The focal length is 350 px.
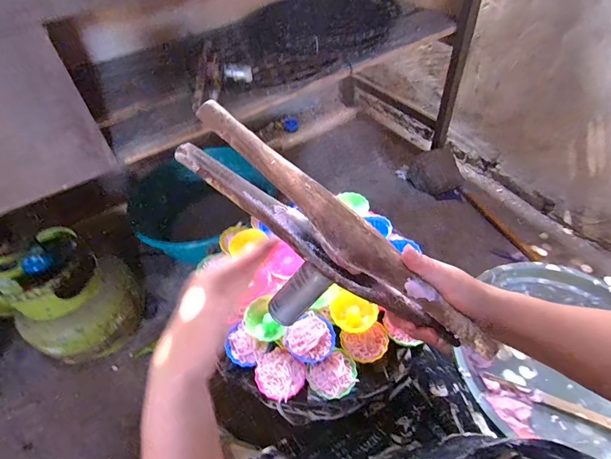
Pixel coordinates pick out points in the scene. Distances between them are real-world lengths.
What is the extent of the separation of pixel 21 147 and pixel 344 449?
746 millimetres

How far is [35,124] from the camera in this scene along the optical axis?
592 mm

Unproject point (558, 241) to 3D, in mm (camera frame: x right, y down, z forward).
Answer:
(752, 35, 1031)

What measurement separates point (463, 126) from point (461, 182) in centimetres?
19.5

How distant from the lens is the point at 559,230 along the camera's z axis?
40.70 inches

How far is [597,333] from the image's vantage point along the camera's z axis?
0.310m

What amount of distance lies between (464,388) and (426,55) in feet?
3.518

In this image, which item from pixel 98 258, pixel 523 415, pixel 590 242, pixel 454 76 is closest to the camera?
pixel 523 415

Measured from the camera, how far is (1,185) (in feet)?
1.994

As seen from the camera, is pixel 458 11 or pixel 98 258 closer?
pixel 98 258

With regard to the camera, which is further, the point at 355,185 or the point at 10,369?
the point at 355,185

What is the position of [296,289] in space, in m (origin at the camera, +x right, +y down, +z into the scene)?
(-0.008, 0.056, 0.330)

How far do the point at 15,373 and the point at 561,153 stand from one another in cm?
153.4

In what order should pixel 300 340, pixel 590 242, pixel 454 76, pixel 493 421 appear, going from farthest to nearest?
pixel 454 76, pixel 590 242, pixel 493 421, pixel 300 340

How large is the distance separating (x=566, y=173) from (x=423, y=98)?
0.563 m

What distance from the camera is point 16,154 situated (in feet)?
1.979

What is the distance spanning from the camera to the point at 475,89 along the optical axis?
1.093 meters

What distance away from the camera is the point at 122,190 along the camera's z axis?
930 mm

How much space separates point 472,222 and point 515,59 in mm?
478

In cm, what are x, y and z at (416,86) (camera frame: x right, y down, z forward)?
(41.9, -53.8, 131.3)

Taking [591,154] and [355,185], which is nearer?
[591,154]

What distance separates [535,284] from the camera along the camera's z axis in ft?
2.589

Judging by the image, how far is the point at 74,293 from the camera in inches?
30.41
